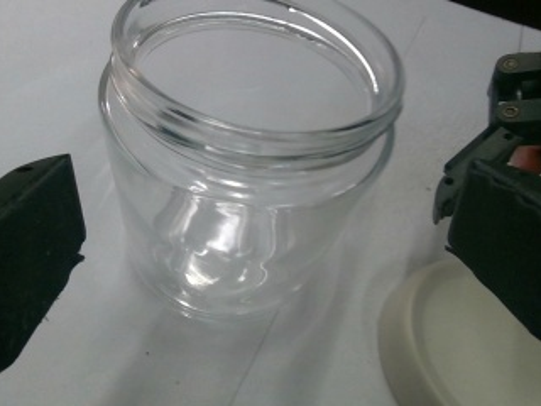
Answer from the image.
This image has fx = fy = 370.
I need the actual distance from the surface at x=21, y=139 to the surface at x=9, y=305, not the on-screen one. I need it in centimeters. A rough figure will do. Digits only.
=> 17
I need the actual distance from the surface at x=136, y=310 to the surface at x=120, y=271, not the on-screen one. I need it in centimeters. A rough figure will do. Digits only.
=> 2
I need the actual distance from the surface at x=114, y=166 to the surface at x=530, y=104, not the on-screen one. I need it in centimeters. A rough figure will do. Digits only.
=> 19
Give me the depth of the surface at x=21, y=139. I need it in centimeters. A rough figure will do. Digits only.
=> 19
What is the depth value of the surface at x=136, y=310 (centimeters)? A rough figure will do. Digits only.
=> 15
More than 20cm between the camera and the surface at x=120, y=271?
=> nope
